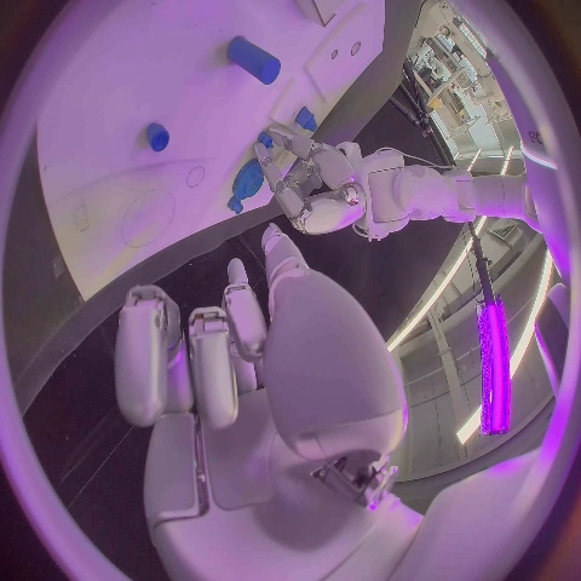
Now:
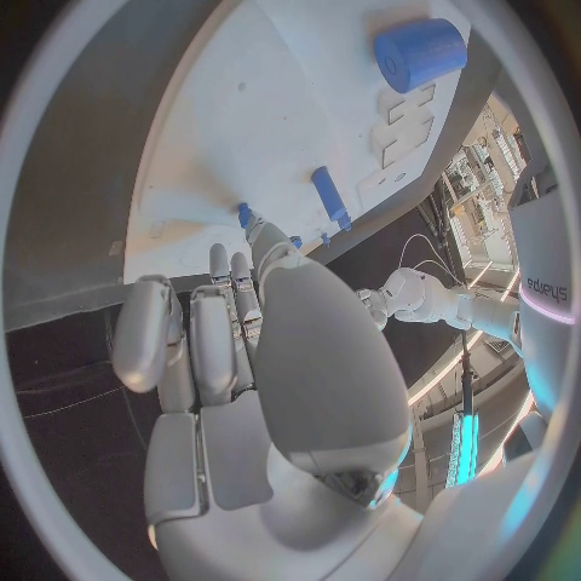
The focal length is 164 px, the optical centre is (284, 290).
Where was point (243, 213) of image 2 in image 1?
[151, 133]
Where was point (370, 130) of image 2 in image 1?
out of view
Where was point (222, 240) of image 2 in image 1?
[161, 194]
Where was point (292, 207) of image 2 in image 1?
[228, 116]
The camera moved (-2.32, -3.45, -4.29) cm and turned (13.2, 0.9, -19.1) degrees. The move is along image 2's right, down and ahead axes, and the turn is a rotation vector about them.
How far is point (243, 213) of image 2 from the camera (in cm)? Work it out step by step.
Same point in image 1: (151, 133)
Lens distortion: too large to triangulate
Depth by eye ≈ 12.3 cm
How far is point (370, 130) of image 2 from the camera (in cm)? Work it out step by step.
Same point in image 1: out of view, so can't triangulate
Depth by eye ≈ 11.7 cm
